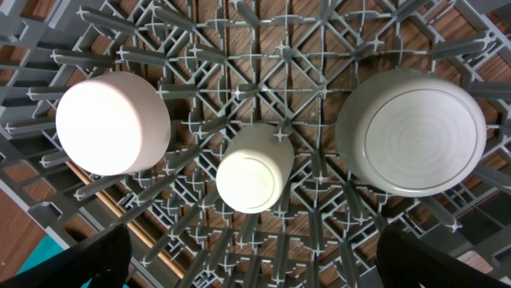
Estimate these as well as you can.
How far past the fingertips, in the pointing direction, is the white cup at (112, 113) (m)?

0.169

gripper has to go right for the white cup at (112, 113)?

no

